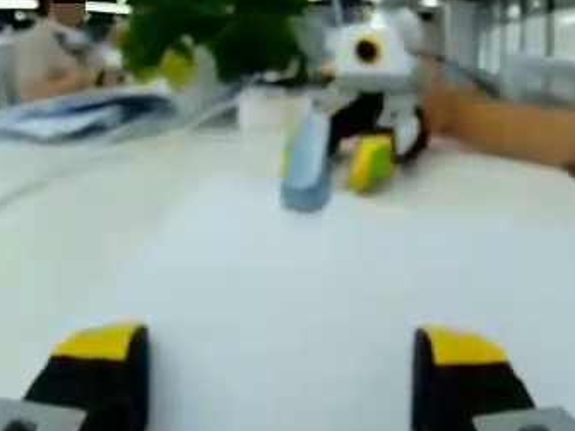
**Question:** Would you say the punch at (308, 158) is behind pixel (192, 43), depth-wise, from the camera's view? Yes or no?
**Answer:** no

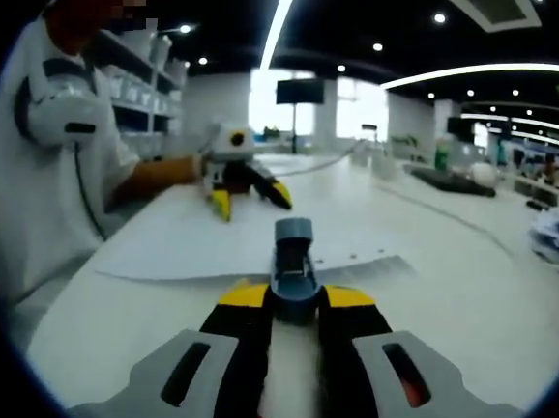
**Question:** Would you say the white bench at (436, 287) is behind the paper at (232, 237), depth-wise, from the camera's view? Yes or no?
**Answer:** no

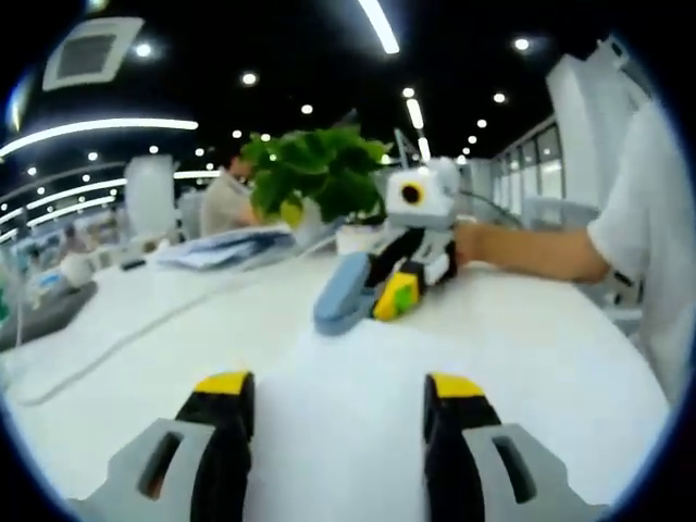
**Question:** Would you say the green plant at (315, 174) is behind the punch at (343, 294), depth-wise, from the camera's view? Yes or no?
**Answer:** yes

